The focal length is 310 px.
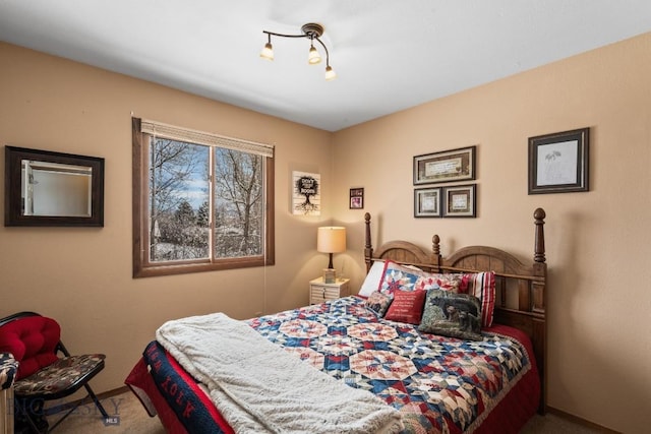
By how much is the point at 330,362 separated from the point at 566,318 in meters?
1.80

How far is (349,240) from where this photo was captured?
12.7 feet

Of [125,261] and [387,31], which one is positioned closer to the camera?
[387,31]

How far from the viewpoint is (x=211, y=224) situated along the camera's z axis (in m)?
3.09

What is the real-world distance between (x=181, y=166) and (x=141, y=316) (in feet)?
4.54

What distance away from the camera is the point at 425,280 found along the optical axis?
8.30 ft

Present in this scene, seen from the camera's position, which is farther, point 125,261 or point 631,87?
point 125,261

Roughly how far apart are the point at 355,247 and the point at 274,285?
1.08 m

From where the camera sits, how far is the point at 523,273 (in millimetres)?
2314

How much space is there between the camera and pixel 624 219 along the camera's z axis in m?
2.00

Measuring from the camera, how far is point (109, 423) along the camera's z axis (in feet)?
6.97

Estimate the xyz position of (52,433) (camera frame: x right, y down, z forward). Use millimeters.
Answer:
(-1787, 1417, 2002)

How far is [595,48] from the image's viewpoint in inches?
83.0

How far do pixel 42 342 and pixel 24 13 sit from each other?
2.02 m

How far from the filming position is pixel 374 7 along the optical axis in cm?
174

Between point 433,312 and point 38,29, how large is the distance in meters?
3.22

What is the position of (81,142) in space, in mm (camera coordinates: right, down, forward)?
(-1870, -570, 2350)

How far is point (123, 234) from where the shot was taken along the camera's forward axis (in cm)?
254

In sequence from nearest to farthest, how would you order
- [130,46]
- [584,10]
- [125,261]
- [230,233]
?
[584,10], [130,46], [125,261], [230,233]

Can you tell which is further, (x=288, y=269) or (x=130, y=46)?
(x=288, y=269)

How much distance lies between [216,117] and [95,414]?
2.64 m

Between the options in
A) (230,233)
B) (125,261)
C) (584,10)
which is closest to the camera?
(584,10)

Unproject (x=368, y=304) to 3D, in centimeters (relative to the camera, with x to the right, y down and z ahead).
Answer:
(38, 77, 270)
